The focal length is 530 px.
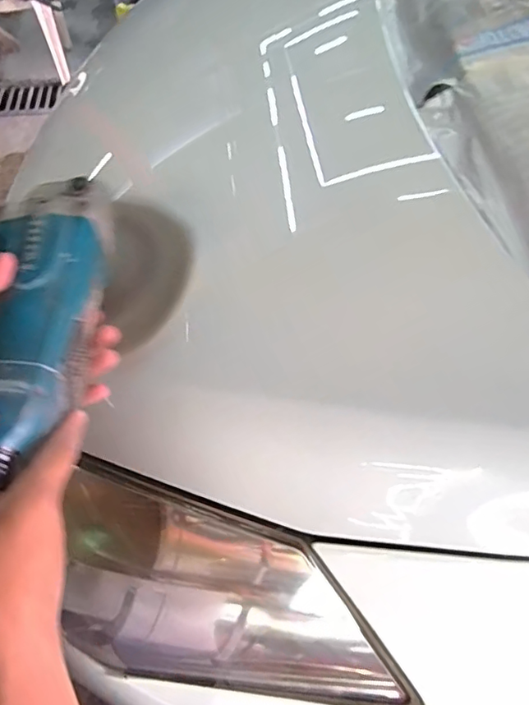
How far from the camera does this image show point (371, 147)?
1845mm

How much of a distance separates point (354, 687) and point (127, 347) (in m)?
0.36

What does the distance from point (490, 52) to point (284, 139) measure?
1243 mm

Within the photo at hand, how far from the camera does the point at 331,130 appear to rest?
1.90 meters

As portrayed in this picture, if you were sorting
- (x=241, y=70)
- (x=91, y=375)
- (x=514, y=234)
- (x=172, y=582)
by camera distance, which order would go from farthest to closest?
(x=241, y=70) → (x=514, y=234) → (x=172, y=582) → (x=91, y=375)

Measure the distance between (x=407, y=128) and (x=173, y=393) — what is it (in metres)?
1.55

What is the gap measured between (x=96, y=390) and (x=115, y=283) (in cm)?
17.2

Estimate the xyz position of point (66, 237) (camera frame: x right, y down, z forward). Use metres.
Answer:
(-0.162, -0.092, 0.411)

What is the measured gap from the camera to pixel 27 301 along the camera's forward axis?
1.222ft

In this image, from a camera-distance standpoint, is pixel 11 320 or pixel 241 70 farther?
pixel 241 70

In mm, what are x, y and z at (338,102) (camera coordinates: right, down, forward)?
(234, -858, 1894)

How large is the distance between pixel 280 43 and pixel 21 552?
1933 mm

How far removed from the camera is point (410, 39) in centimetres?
73.3

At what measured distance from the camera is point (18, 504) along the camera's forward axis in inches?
11.12

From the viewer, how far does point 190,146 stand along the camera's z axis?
171.5 cm

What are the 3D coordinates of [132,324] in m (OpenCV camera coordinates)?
(-0.136, -0.027, 0.524)

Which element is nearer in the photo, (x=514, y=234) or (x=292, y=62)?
(x=514, y=234)

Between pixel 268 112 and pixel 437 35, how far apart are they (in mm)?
1157

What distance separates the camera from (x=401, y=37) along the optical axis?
0.75 m

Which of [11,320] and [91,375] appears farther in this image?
[91,375]

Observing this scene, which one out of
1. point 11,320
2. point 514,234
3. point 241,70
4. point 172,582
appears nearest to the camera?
point 11,320

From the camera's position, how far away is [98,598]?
1.841ft

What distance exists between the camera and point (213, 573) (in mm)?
470
